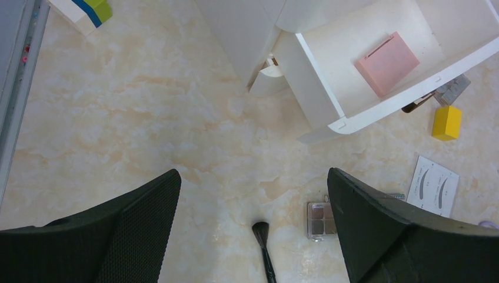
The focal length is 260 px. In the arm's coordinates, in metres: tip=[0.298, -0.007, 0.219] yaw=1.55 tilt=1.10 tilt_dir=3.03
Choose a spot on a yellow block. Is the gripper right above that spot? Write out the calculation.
Yellow block: pixel (446, 124)
Spot straight below the gripper: (225, 188)
Error right in the picture ≈ 0.347 m
Error up in the picture ≈ 0.104 m
Picture right, in the arm's axes = (cos(yaw), sin(yaw)) = (cos(1.55), sin(1.55)) = (0.021, 1.000)
Picture up, in the arm's axes = (-sin(yaw), cos(yaw)) = (-1.000, 0.021)
Move = error right * picture right + error up * picture up = 0.347 * (0.021, 1.000) + 0.104 * (-1.000, 0.021) = (-0.097, 0.349) m
Goal = tip + move = (0.298, -0.007) + (-0.097, 0.349) = (0.201, 0.342) m
Distance to move = sqrt((-0.097)^2 + 0.349^2) = 0.362 m
Lined up (within 0.02 m)? 0.362 >= 0.02, so no
